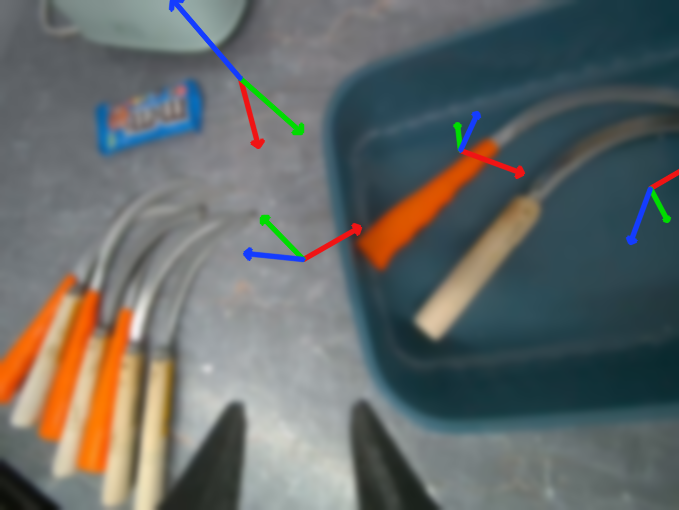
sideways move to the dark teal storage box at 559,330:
Right by 20 cm
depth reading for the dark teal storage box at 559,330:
22 cm
